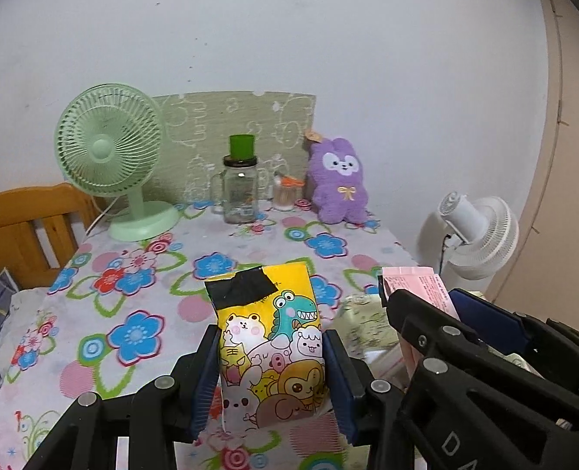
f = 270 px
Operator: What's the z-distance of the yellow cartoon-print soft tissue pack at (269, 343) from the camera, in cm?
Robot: about 9.9 cm
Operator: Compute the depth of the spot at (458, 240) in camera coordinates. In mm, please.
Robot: about 709 mm
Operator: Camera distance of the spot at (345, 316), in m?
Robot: about 0.230 m
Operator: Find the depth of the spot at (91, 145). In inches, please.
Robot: about 13.2 in
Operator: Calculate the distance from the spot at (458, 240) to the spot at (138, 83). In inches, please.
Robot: about 38.2 in
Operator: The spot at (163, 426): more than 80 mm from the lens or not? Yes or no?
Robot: no
